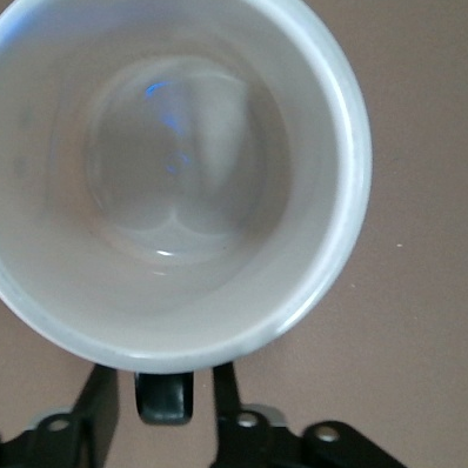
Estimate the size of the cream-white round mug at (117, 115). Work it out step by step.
Actual span ≈ 9.7 cm
Opposite edges: (9, 7), (310, 308)
Apparent span = √((310 - 9)² + (308 - 7)²) = 426 px
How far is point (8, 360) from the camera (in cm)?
19.8
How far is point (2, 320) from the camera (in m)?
0.20
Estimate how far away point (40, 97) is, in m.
0.13
